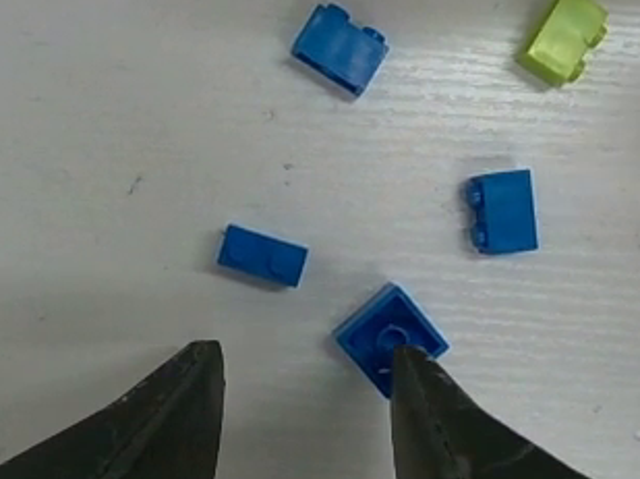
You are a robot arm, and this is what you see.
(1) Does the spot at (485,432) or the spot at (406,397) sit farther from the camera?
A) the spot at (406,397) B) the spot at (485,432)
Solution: A
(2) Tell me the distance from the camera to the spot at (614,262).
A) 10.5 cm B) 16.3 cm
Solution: B
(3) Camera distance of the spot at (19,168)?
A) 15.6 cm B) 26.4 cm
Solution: A
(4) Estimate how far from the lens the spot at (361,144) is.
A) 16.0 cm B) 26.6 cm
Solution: A
